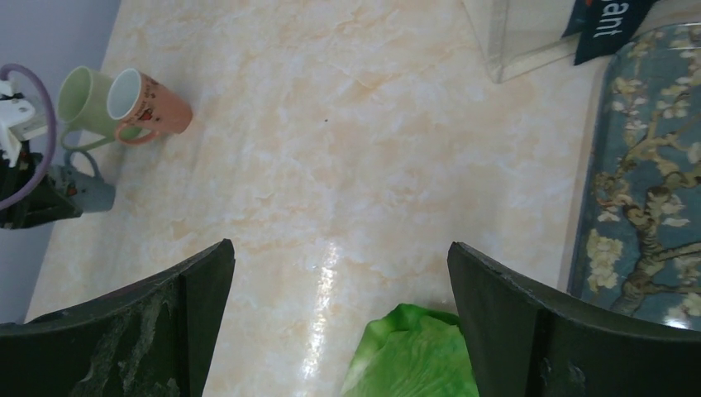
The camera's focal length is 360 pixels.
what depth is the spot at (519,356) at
Somewhere near 89 mm.
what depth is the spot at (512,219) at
Somewhere near 308 mm.
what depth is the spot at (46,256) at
Somewhere near 626 mm.
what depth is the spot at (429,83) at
Somewhere near 366 mm.
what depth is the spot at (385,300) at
Somewhere near 344 mm.
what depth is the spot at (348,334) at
Somewhere near 354 mm.
